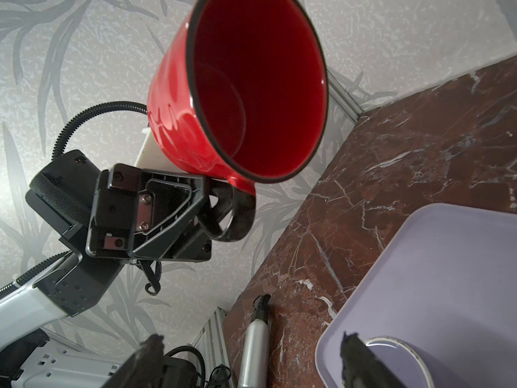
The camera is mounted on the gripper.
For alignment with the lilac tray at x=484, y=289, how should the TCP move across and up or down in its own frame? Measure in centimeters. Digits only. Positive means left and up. (-23.8, -8.4)
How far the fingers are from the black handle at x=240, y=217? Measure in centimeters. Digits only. 5.7
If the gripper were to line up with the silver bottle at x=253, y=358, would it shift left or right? right
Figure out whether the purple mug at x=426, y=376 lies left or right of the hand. right
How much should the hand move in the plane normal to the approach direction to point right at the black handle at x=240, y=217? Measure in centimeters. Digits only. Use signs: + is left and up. (0.3, 2.8)
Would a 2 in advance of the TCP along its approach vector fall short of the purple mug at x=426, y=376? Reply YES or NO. NO
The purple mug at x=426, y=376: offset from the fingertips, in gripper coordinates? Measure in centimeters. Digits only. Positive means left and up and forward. (-12.5, -8.3, 3.5)
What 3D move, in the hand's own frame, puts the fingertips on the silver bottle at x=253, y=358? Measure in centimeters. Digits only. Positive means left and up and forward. (-1.0, -30.8, 19.4)
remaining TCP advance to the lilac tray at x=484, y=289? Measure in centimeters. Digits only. 11.3
